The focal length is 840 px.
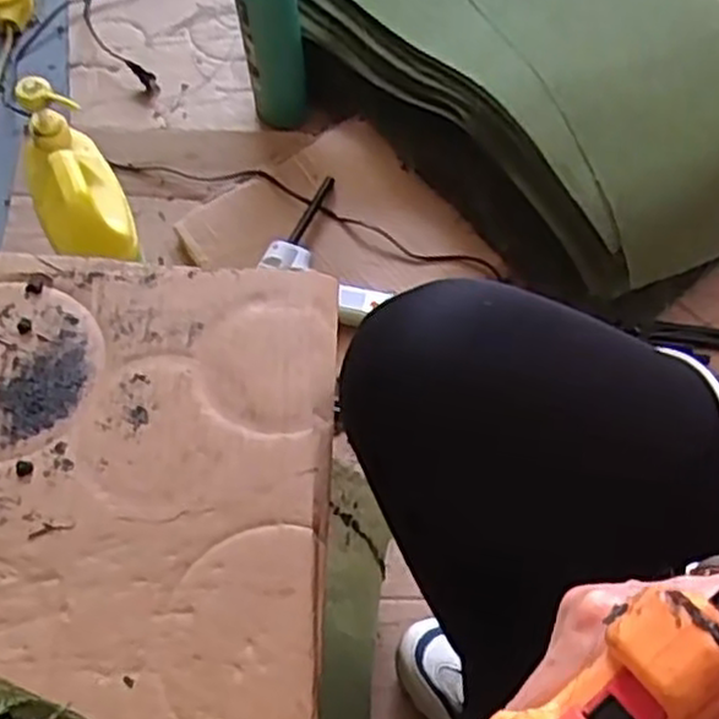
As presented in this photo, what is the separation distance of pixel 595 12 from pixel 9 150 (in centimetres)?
69.1

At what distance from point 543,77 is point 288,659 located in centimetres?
66.1

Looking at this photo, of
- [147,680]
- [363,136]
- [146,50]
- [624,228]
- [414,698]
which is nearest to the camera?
[147,680]

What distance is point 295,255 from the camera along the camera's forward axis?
2.990 feet

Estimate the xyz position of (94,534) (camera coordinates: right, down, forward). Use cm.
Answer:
(-14.1, 9.4, 44.9)

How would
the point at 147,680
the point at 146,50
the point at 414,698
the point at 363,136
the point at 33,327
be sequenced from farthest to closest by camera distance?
the point at 146,50
the point at 363,136
the point at 414,698
the point at 33,327
the point at 147,680

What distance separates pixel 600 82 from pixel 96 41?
0.642m

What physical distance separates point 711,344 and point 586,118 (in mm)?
271

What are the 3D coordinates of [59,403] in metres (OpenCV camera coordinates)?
(-0.170, 0.026, 0.485)

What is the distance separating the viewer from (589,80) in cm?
87.7

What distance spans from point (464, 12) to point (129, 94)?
0.426m

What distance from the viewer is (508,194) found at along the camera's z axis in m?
0.889

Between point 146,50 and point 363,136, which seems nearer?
point 363,136

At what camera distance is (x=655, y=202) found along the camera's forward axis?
32.22 inches

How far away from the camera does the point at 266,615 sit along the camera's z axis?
42.4cm

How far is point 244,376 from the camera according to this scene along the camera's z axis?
495 mm

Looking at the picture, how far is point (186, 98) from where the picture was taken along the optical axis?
3.592 ft

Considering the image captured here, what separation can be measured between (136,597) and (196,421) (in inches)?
4.02

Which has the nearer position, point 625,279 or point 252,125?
point 625,279

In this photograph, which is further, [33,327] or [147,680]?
[33,327]

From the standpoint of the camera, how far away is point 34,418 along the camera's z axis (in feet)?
1.576

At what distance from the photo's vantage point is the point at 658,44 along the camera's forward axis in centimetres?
90.2

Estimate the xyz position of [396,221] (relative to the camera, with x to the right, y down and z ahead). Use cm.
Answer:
(4.2, -15.1, 95.0)
